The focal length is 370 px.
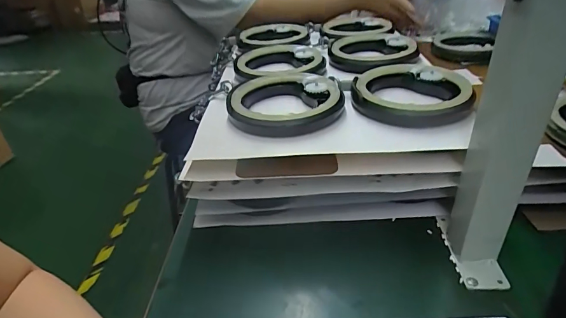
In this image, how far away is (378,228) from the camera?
41.6 centimetres

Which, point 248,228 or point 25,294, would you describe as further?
point 248,228

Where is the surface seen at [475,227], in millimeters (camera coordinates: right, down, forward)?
(177, 63, 339)

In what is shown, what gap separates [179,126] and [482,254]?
0.912 meters

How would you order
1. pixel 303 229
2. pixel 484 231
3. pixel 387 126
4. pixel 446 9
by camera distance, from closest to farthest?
pixel 484 231, pixel 387 126, pixel 303 229, pixel 446 9

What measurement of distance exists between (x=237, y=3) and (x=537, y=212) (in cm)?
67.1

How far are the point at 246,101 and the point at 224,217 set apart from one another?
13.7cm

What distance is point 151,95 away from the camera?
109.1 cm

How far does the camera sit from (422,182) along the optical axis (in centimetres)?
37.1

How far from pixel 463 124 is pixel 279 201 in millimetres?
203

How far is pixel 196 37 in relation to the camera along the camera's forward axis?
36.25 inches

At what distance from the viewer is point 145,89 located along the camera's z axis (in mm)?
1096

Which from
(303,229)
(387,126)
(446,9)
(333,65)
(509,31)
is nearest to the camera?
(509,31)

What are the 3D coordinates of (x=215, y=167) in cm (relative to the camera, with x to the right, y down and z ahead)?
(-6.8, 0.9, 37.4)

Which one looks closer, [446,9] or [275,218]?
[275,218]

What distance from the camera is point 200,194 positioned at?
388 millimetres

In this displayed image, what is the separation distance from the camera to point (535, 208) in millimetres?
417

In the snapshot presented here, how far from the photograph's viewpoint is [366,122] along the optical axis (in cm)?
40.2

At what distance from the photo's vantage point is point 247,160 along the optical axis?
14.30 inches

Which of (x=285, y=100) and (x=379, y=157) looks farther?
(x=285, y=100)

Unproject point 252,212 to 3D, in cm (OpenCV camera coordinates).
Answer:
(-3.4, 6.0, 41.3)

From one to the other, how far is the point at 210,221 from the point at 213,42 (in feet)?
1.914

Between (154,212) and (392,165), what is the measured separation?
5.260ft
